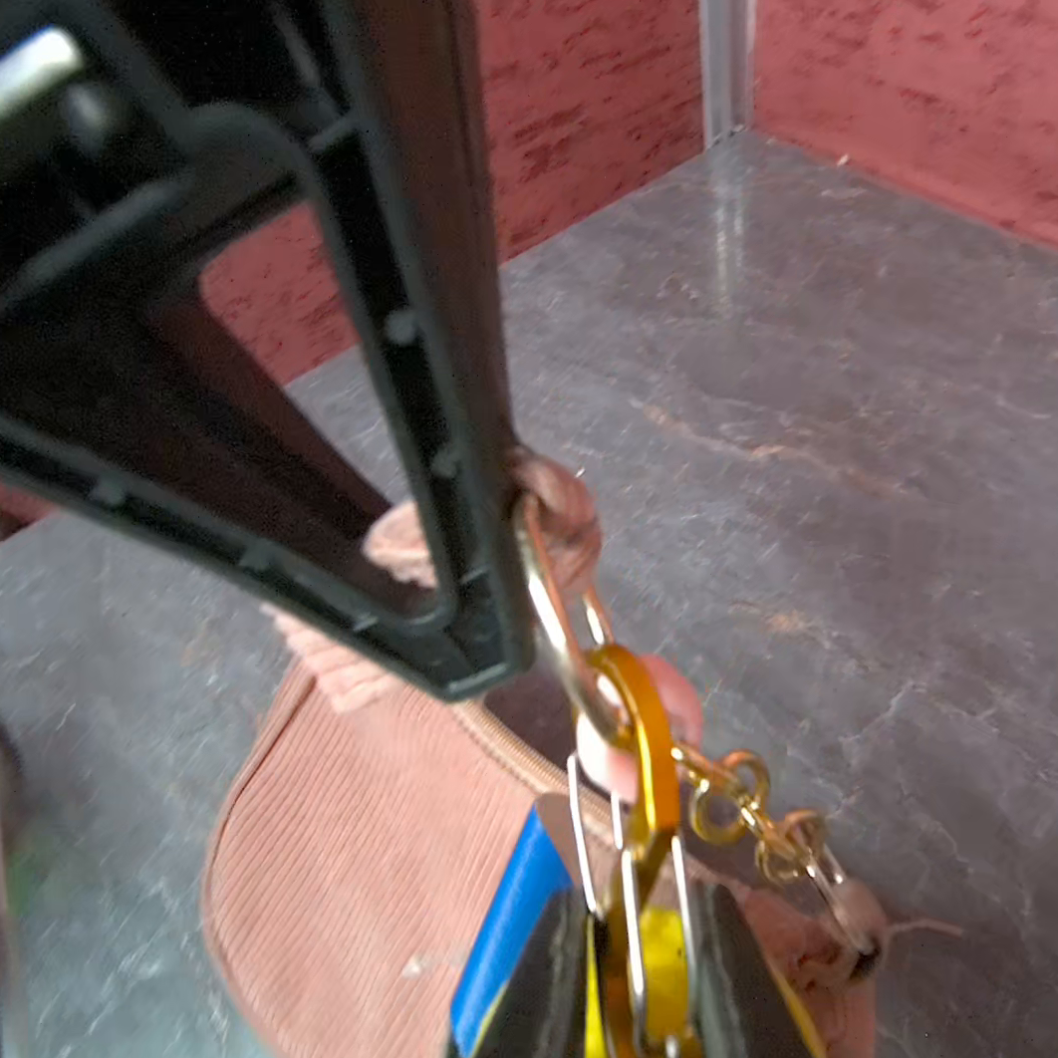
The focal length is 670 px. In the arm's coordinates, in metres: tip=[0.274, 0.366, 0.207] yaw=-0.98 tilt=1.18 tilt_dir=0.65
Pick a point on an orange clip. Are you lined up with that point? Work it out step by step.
Orange clip: at (648, 744)
Where the gripper would land, going straight down: (633, 927)
Error right in the picture ≈ 0.005 m
Error up in the picture ≈ 0.015 m
Picture right, in the arm's axes = (cos(yaw), sin(yaw)) = (cos(-0.98), sin(-0.98)) = (0.557, -0.830)
Picture up, in the arm's axes = (-sin(yaw), cos(yaw)) = (0.830, 0.557)
Move = error right × picture right + error up × picture up = 0.005 × (0.557, -0.830) + 0.015 × (0.830, 0.557) = (0.015, 0.004) m
New position = tip + move = (0.274, 0.366) + (0.015, 0.004) = (0.289, 0.370) m
Distance to move = √(0.015² + 0.004²) = 0.016 m
Lined up (within 0.02 m)? 0.016 < 0.02, so yes
